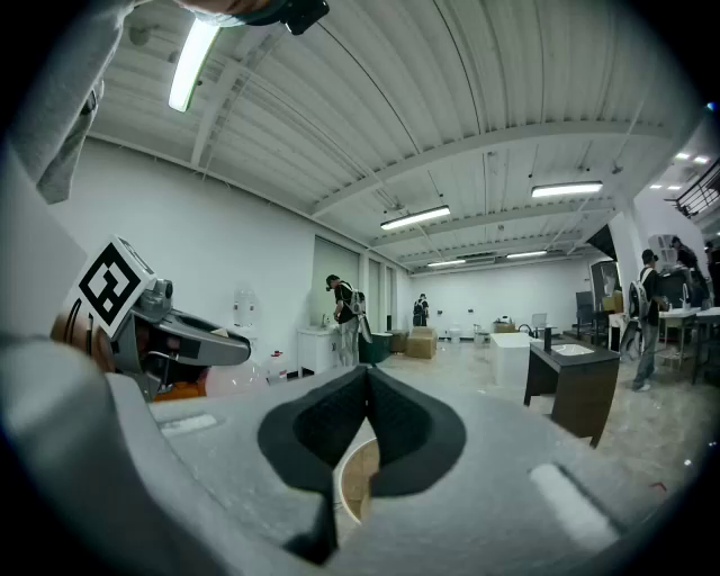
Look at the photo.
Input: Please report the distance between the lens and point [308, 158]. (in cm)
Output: I'd estimate 185.1 centimetres.
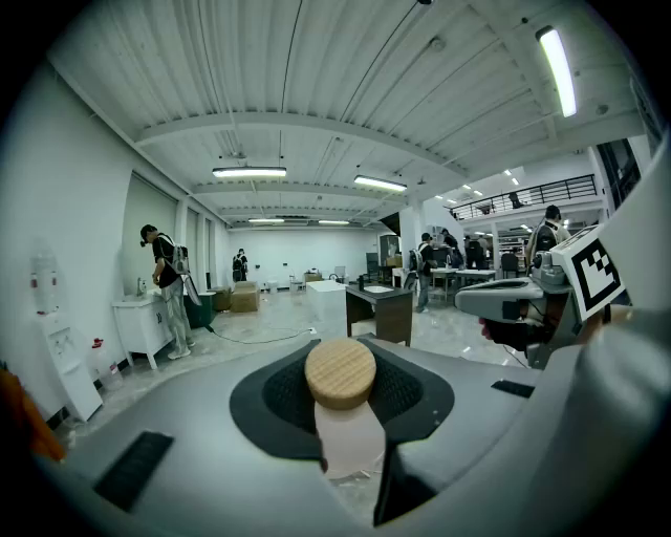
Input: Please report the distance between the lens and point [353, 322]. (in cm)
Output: I'd estimate 231.8 centimetres.
